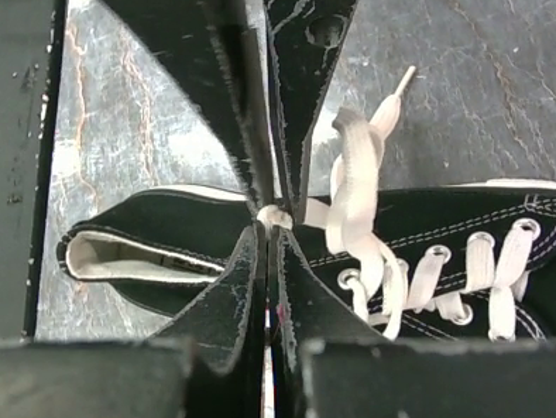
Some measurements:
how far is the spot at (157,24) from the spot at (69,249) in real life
Close to 14.1 cm.
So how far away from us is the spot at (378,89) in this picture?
Approximately 26.9 cm.
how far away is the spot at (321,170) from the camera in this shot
Approximately 27.2 cm.
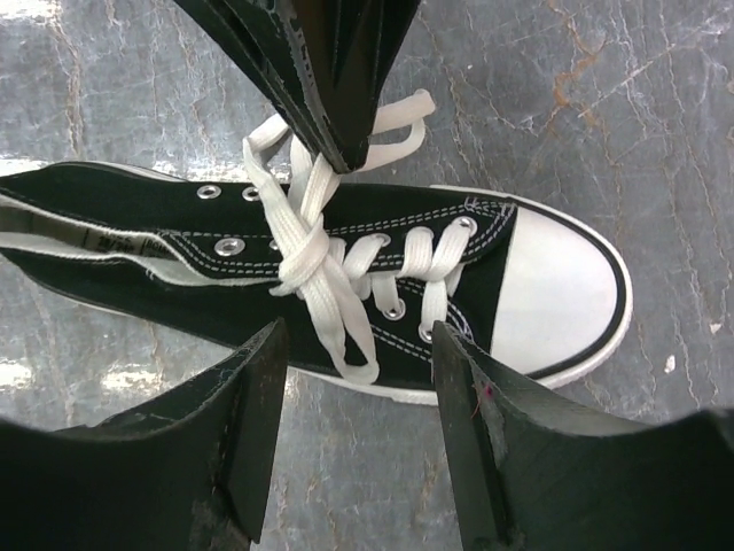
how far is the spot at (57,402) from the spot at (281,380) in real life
Close to 13.7 cm.
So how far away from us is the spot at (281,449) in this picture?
Approximately 20.5 cm.
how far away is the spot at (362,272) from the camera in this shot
Approximately 15.1 cm.
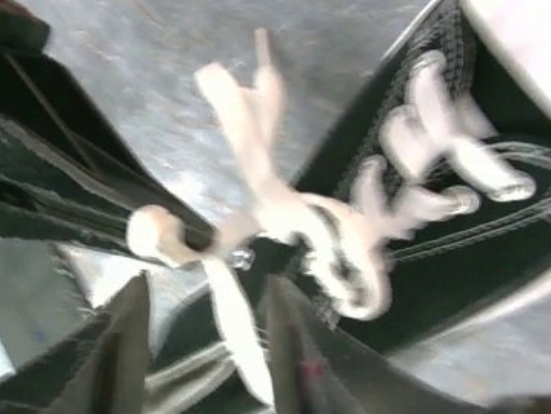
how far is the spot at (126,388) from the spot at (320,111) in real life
Close to 16.7 cm.
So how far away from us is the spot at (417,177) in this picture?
Approximately 17.3 cm.
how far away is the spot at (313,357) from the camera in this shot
Approximately 9.5 cm.
